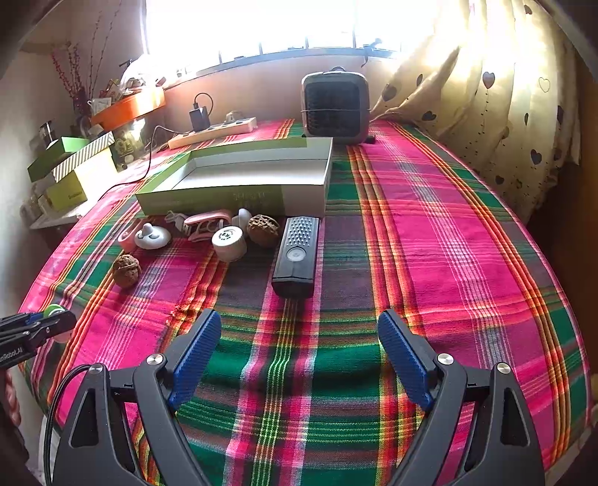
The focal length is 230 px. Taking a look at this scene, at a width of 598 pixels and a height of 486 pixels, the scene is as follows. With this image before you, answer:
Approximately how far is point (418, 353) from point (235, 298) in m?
0.13

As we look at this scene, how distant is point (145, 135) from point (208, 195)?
24.65 inches

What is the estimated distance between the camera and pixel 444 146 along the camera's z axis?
0.37m

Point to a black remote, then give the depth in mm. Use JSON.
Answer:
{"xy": [297, 254], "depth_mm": 155}

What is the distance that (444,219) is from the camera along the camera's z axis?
0.20 m

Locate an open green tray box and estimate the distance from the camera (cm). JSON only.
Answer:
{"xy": [239, 187], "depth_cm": 20.7}

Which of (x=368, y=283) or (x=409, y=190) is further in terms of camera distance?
(x=409, y=190)

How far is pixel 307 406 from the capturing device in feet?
0.33

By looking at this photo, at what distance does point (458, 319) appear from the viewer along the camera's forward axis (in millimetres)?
121

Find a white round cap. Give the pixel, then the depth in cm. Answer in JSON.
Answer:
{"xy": [228, 243], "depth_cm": 17.5}

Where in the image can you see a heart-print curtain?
(505,112)

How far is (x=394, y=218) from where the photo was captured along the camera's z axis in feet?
0.68

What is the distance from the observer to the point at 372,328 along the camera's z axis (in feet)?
0.43

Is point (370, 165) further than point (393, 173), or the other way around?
point (370, 165)

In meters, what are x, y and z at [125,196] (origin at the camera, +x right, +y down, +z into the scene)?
(-0.327, -0.103, 0.340)

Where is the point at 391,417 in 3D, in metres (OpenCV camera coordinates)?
(0.049, 0.087, 0.090)

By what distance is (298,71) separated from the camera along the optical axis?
1.711ft

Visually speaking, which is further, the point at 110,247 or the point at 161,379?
the point at 110,247

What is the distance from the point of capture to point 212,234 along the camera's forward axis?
0.20 meters

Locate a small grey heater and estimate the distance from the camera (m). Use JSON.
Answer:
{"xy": [335, 107], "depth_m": 0.321}

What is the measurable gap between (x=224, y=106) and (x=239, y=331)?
73.2cm

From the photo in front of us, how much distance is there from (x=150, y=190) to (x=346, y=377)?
0.32 metres
